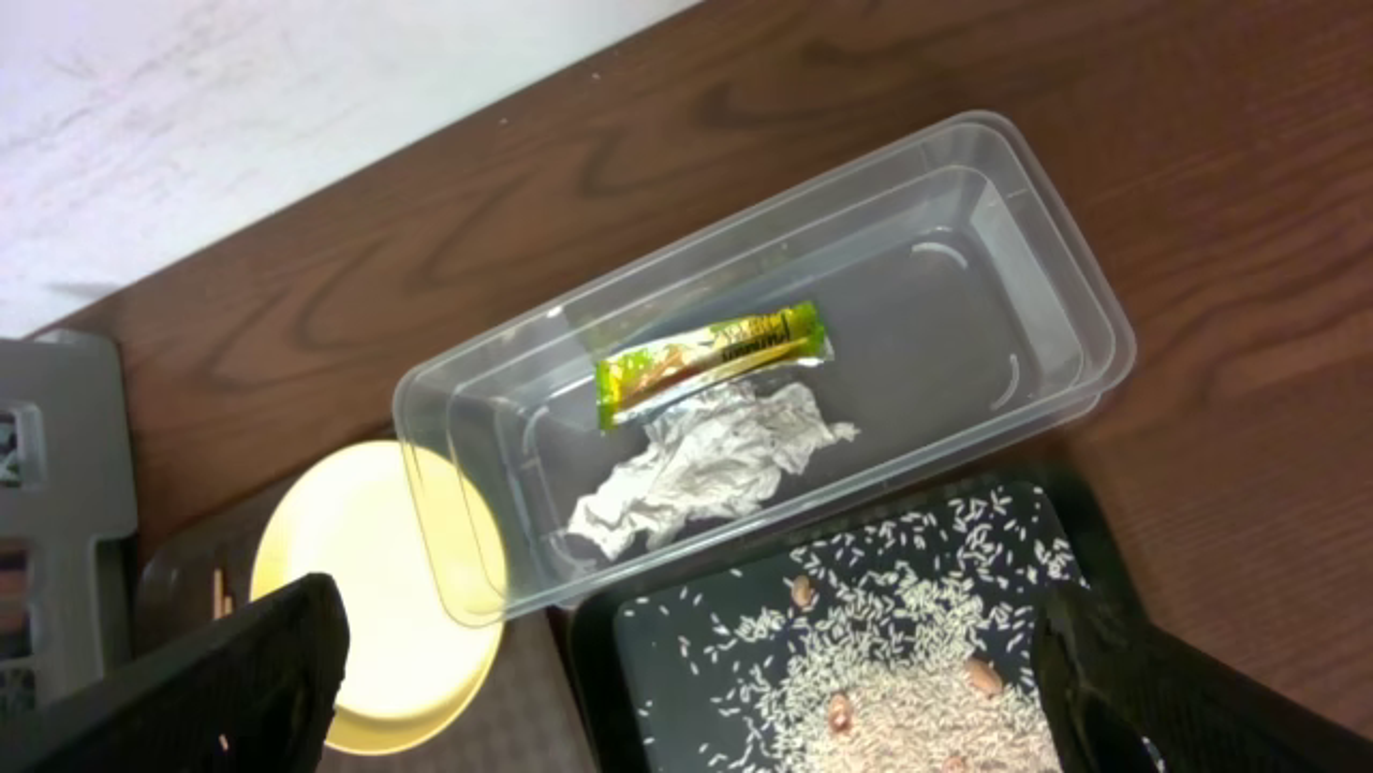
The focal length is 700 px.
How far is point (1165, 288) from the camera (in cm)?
35.8
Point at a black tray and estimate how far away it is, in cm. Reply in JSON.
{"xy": [698, 576], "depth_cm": 39.4}
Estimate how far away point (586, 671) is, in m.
0.398
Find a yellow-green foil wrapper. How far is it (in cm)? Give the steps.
Position in the image: (678, 363)
Edges: (598, 395), (823, 324)
Size in pixels = sqrt((823 - 598)^2 + (395 - 324)^2) = 236 px
Actual size: about 13.4 cm
Distance = focal length * actual size / size in pixels = 700 * 13.4 / 236 = 39.7 cm
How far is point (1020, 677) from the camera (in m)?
0.340
